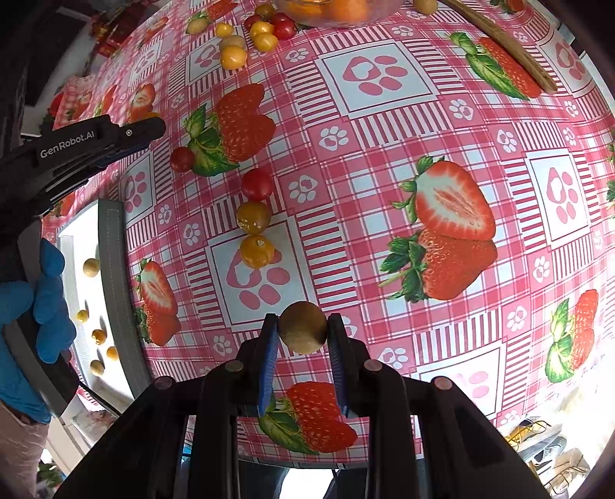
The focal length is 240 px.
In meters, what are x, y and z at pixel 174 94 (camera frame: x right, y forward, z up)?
(-0.137, 0.180, 0.181)

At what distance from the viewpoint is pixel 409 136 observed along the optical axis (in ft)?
0.409

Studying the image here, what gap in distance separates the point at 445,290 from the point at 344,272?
0.066 meters

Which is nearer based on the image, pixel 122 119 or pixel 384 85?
pixel 384 85

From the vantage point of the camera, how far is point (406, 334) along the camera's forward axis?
135 millimetres

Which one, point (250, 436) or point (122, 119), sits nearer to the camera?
point (250, 436)

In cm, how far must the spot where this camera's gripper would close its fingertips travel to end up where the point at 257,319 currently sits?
4.8

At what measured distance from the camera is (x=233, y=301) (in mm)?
169

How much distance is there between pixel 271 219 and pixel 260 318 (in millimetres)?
70

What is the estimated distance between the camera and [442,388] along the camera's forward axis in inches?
2.36

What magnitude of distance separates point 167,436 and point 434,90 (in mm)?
229

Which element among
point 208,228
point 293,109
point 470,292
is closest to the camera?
point 470,292

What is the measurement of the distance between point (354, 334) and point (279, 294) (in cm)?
5.6

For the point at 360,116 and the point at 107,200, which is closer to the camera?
the point at 360,116

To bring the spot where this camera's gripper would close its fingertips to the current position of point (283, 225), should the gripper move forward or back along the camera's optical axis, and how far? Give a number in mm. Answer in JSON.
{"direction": "forward", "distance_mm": 24}

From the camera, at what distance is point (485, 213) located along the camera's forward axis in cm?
11.4

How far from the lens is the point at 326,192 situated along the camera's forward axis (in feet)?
0.471

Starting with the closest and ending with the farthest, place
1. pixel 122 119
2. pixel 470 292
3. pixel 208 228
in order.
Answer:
pixel 470 292
pixel 208 228
pixel 122 119

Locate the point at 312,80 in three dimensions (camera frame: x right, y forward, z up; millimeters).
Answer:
(8, 139, 138)

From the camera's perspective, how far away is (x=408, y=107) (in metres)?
0.122

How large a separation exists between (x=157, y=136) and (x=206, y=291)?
128 mm

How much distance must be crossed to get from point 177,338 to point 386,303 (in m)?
0.184

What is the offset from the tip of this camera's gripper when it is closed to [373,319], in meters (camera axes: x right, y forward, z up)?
(0.044, 0.012, 0.000)

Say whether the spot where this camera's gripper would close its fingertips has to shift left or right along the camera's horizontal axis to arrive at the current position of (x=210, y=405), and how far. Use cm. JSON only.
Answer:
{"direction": "left", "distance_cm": 2.7}

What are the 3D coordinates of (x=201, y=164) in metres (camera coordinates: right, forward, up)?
(-0.082, 0.170, 0.080)

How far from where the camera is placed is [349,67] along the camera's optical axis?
5.13 inches

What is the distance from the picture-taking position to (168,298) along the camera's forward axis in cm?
19.1
